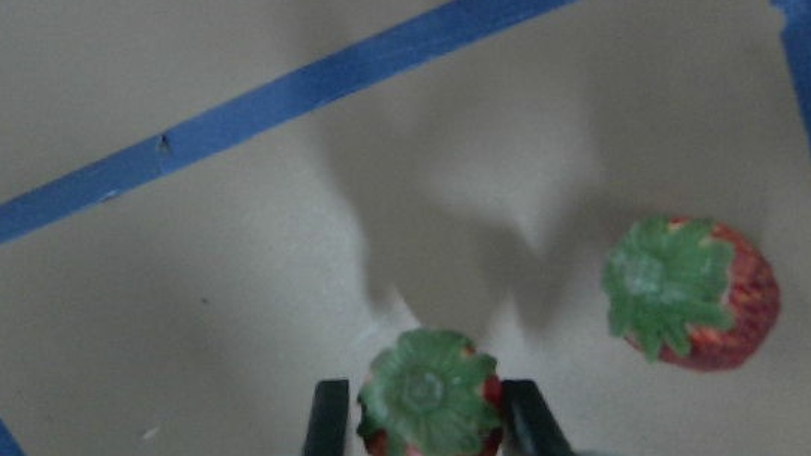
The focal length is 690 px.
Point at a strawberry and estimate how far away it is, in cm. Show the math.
Position in the image: (690, 289)
Edge pixels: (686, 366), (696, 220)
Apparent span = sqrt((696 - 686)^2 + (366 - 220)^2) = 146 px
Real span ≈ 2.8 cm
Distance = focal length * real span / apparent span = 690 * 2.8 / 146 = 13.2 cm
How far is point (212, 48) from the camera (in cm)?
15.8
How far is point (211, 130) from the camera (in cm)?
16.4
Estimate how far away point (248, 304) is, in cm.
17.9
